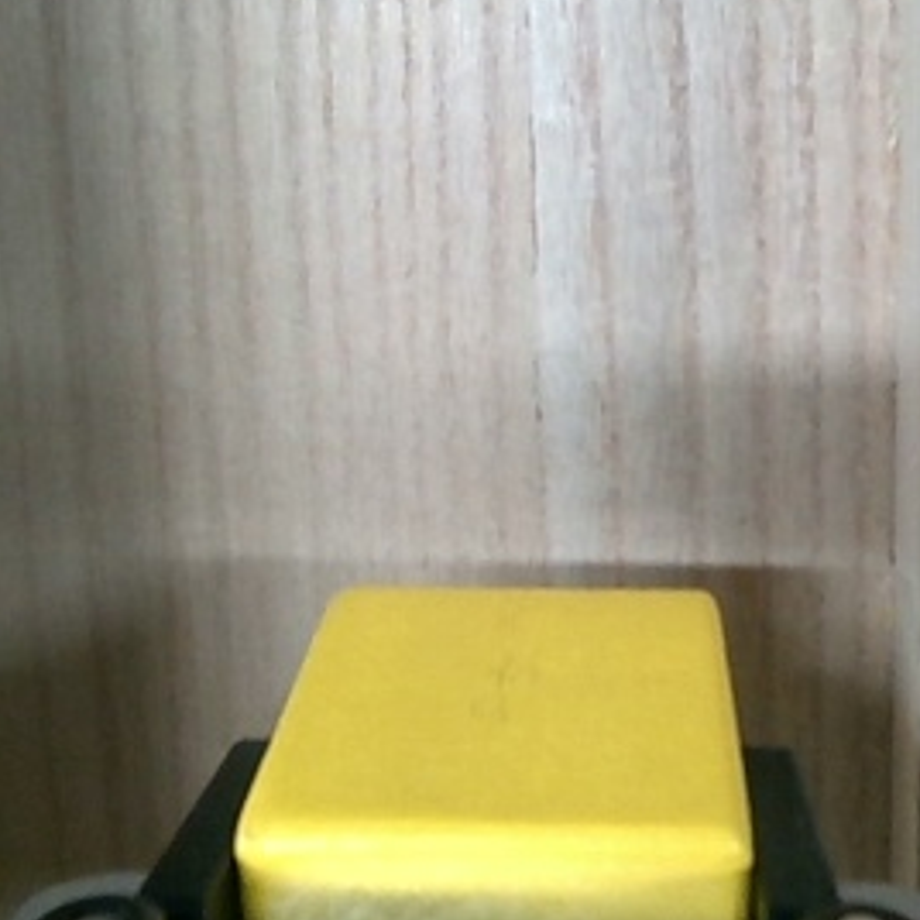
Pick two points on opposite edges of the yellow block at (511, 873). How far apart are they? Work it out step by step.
Physical size ≈ 5.0 cm
Opposite edges: (242, 873), (750, 873)
Size in the image = 750 − 242 = 508 px
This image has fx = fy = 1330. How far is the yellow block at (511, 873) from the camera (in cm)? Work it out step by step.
Distance from the camera = focal length × physical size ÷ size in the image = 1330 × 5.0 ÷ 508 = 13.1 cm
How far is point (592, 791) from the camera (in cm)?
13.8
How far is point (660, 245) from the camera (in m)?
0.204
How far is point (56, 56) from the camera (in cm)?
21.2
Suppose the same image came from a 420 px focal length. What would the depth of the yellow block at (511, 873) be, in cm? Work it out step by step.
Distance from the camera = focal length × physical size ÷ size in the image = 420 × 5.0 ÷ 508 = 4.1 cm
